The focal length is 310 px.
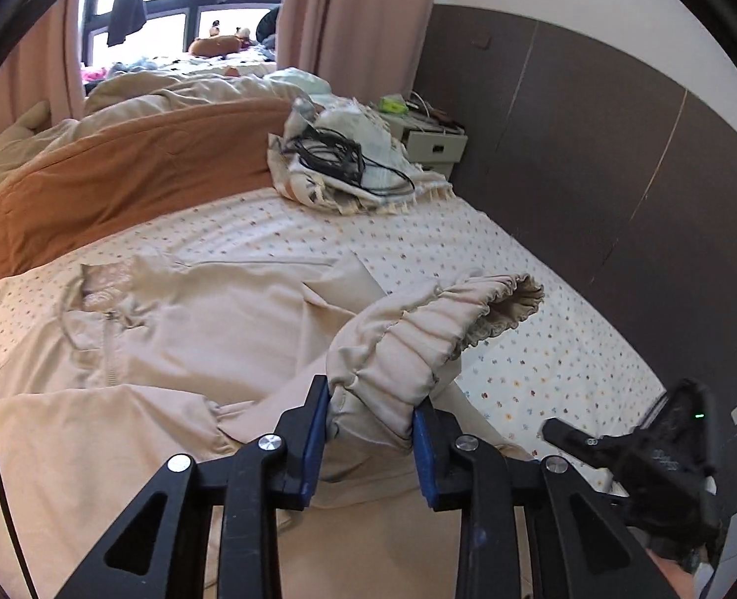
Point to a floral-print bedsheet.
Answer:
[516, 369]

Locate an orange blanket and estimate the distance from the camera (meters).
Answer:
[120, 171], 0.377 meters

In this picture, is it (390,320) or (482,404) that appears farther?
(482,404)

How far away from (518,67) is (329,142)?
3.633 feet

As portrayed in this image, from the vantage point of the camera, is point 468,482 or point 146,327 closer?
point 468,482

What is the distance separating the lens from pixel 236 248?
0.385 meters

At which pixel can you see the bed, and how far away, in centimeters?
[540,369], 32.2 centimeters

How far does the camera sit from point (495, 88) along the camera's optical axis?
105.5 centimetres

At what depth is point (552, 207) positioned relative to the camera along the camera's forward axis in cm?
108.2

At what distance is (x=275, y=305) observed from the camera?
13.02 inches

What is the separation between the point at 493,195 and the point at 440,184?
862mm

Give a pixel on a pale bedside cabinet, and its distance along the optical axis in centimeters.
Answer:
(437, 144), 120.4 centimeters

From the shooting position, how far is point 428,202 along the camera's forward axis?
0.562 metres

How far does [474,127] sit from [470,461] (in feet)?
5.000

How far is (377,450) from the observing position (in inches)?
3.95

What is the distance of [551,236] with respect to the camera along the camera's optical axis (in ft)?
3.702

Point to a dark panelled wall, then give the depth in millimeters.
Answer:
(590,147), 842 millimeters

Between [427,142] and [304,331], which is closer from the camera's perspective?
[304,331]

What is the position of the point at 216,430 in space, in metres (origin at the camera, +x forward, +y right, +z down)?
(0.205, -0.121, 0.104)

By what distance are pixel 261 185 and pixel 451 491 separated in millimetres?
574

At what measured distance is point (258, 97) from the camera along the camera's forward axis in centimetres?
53.9

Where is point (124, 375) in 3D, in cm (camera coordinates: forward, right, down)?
(22.8, -24.8, 7.6)

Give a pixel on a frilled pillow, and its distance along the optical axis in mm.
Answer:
(377, 153), 576 mm
